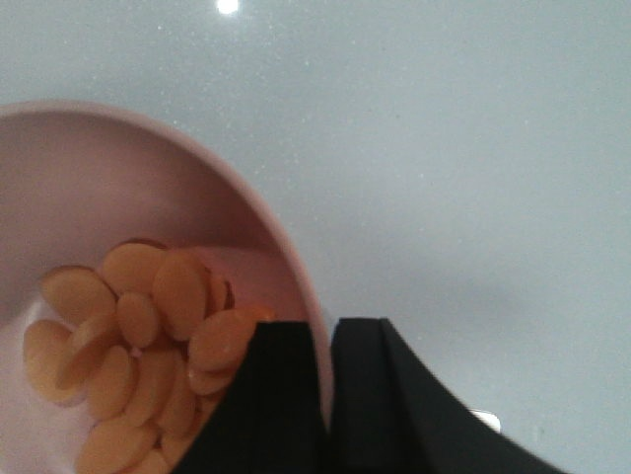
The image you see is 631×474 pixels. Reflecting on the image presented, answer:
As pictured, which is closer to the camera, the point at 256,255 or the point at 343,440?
the point at 343,440

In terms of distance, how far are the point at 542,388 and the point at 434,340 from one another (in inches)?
1.46

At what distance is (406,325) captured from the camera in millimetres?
162

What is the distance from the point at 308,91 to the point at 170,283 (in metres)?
0.079

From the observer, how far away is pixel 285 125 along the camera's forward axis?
16.7 cm

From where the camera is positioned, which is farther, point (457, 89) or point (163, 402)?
point (457, 89)

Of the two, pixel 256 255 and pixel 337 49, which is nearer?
pixel 256 255

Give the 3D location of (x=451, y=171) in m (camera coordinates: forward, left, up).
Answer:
(0.165, -0.047, 0.018)

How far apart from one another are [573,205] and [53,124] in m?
0.156

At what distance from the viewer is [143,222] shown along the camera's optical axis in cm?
14.4

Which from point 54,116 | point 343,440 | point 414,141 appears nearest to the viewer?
point 343,440

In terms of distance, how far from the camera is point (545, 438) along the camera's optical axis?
0.156m

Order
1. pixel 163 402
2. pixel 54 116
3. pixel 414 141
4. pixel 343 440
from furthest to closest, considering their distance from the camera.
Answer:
pixel 414 141, pixel 163 402, pixel 54 116, pixel 343 440

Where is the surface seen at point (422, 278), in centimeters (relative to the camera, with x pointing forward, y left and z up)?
(16.3, -3.7, -1.8)

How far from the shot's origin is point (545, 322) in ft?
0.522

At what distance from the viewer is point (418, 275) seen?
0.534ft

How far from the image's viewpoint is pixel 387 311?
0.532 feet

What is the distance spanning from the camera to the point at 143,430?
14.6cm

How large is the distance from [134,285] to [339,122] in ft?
0.280

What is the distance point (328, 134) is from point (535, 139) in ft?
0.228

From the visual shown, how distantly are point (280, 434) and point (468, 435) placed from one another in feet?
0.091

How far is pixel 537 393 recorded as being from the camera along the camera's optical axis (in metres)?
0.157

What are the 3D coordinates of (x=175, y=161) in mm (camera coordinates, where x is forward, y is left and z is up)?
(128, 36, 17)
